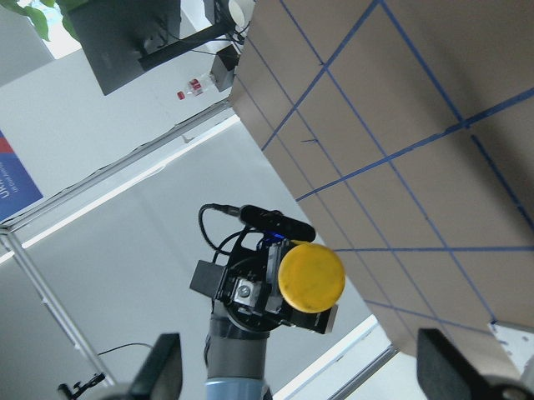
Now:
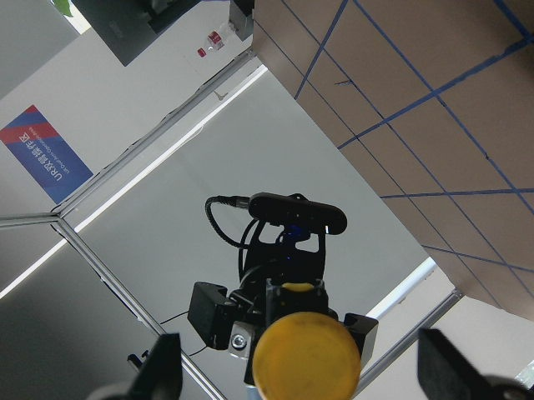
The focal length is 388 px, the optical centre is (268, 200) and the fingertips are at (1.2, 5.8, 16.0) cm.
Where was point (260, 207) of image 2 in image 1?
[250, 214]
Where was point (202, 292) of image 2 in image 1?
[208, 263]
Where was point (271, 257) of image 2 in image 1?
[254, 255]
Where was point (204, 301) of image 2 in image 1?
[211, 267]
